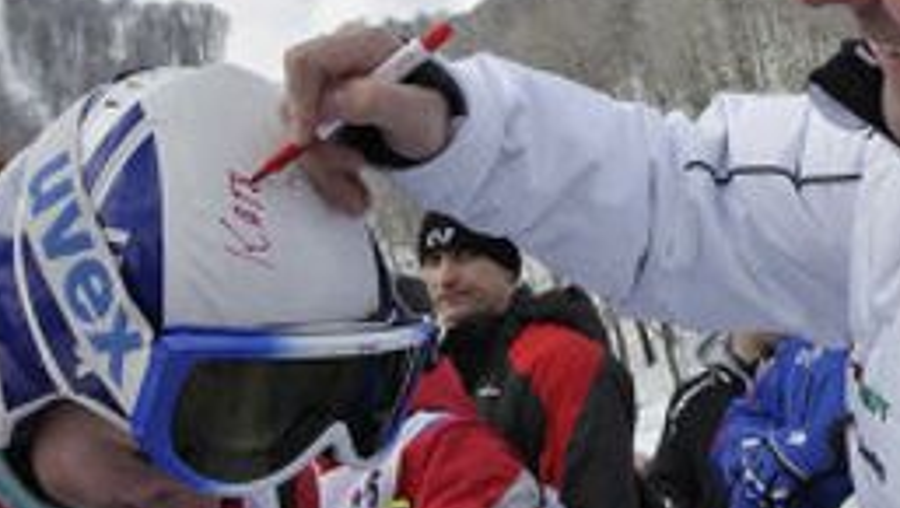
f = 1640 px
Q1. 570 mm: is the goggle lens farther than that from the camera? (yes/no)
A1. Yes

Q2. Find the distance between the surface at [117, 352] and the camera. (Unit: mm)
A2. 903 mm

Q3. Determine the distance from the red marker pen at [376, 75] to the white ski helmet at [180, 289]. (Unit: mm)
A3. 167 mm

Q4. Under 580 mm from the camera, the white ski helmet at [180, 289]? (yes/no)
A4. No

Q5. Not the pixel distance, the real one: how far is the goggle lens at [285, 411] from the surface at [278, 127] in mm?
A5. 168 mm

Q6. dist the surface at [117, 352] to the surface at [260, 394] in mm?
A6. 86 mm

